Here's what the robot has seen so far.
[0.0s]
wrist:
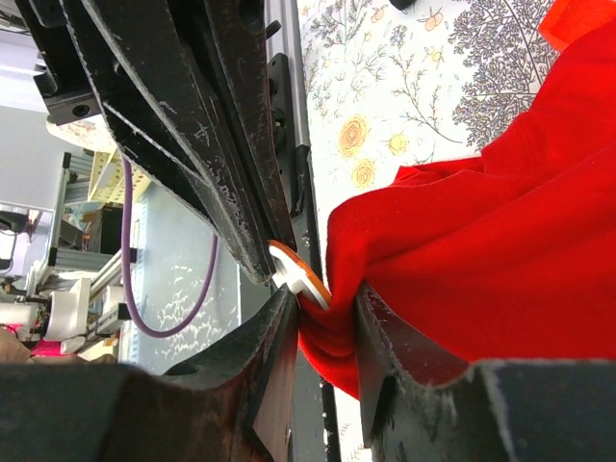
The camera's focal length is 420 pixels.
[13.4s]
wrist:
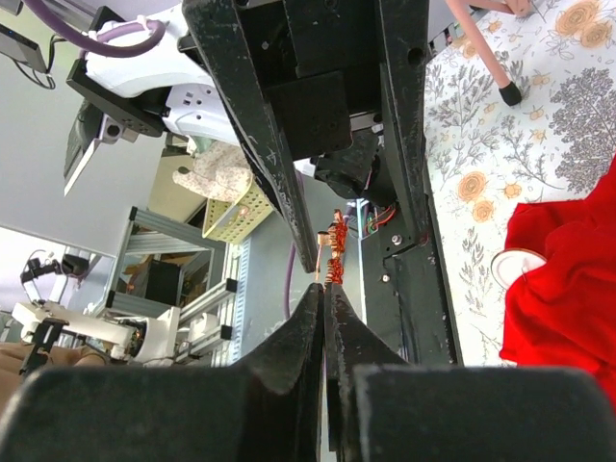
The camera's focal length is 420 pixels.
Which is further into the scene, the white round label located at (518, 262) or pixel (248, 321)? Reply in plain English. I'd go with pixel (248, 321).
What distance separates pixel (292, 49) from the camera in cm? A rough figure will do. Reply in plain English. Maybe 19 cm.
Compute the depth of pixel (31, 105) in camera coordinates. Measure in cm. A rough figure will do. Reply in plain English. Looks like 213 cm.
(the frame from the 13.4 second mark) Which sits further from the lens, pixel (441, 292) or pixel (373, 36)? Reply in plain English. Pixel (441, 292) is further away.
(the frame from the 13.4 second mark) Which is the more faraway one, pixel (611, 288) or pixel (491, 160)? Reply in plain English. It's pixel (491, 160).
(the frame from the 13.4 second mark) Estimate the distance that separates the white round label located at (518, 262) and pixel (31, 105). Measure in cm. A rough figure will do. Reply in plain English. About 248 cm apart.
